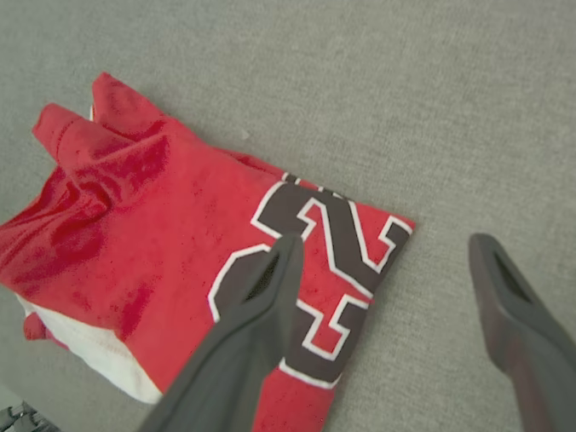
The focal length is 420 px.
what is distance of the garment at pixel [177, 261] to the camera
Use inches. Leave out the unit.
9.1
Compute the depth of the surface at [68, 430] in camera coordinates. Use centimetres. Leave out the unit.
30.6
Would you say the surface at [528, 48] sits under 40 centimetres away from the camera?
Yes
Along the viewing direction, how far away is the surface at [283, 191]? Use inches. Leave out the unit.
8.4
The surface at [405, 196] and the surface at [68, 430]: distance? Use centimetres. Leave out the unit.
27.3
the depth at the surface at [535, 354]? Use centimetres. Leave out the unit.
6.7
